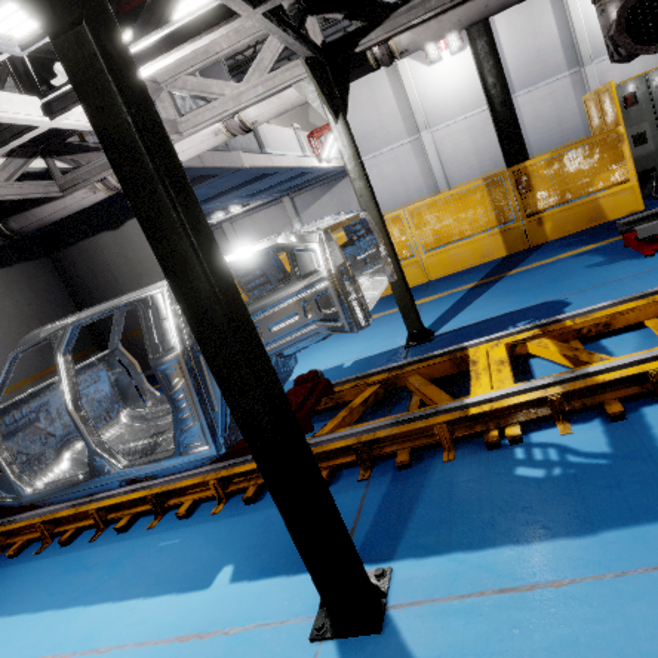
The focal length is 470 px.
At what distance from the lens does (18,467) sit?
4404mm

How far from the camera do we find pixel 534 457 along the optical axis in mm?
2896

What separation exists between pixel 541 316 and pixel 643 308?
1.31 m

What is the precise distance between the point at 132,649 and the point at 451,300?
18.9 feet

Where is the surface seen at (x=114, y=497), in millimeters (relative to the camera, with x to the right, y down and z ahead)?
(-1895, 1502, 4557)

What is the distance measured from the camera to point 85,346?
11.4m

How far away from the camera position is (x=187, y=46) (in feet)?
12.0

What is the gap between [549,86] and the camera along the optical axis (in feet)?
68.9

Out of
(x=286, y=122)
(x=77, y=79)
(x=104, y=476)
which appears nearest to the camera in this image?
(x=77, y=79)

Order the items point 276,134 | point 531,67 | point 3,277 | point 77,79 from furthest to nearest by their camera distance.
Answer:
point 531,67 → point 276,134 → point 3,277 → point 77,79

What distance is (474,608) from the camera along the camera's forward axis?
212 centimetres

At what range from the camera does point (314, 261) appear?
3.05 m

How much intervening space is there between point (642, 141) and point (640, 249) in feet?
14.9

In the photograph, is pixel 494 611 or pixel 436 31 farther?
pixel 436 31

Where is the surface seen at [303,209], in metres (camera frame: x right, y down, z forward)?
(-1.29, -6.70, 26.40)

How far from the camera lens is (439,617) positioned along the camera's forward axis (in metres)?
2.16

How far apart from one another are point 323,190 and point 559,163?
18.9 m

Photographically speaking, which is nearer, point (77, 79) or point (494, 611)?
point (77, 79)

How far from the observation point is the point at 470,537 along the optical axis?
2.52 metres

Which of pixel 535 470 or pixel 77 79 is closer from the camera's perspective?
pixel 77 79

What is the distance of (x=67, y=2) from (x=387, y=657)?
287 centimetres

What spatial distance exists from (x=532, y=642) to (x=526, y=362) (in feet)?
8.77

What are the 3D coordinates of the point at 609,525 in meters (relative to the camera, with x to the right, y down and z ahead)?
(1.36, 0.94, 2.19)
